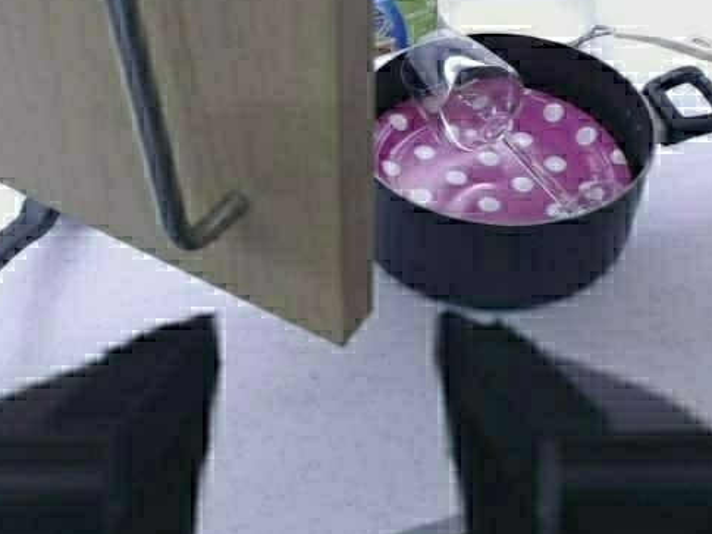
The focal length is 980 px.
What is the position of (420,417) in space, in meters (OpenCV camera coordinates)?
(0.045, 0.104, 0.676)

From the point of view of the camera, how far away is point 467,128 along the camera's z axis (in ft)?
2.49

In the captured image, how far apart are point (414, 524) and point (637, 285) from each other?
268 millimetres

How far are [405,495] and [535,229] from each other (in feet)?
0.66

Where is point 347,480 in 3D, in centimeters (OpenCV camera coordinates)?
(-0.6, 14.1, 64.3)

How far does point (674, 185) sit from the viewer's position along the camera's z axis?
0.83 meters

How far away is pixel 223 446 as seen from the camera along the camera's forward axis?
0.66 m

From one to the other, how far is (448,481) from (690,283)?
0.26m

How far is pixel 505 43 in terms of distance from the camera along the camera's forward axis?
2.704 feet

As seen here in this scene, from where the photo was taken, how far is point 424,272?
28.53 inches

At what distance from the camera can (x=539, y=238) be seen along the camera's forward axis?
0.68m

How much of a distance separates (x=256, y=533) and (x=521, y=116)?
410 millimetres

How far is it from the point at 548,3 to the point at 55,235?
53.9 centimetres

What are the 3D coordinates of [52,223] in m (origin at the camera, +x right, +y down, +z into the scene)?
(-0.241, -0.035, 0.776)

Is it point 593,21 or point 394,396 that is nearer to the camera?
point 394,396

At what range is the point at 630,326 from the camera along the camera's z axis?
2.386 ft

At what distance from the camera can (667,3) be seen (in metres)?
1.02

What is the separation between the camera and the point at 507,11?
1.00m

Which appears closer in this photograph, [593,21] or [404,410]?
[404,410]

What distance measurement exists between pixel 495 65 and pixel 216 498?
0.39 metres
